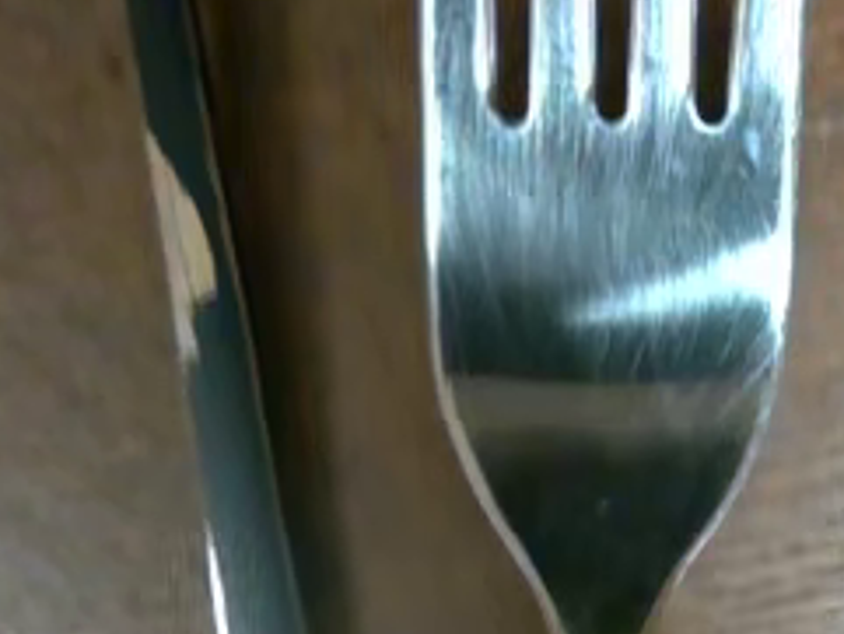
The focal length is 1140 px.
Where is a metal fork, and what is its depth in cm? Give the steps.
Pixel: (607, 222)
Opposite edges: (439, 376), (775, 376)
Span in pixels = 775 - 439 = 336 px
Physical span ≈ 2.5 cm
Distance = focal length · physical span / span in pixels = 1140 · 2.5 / 336 = 8.5 cm
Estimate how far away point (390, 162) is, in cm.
8.4
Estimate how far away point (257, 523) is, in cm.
9.2
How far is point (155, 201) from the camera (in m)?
0.09
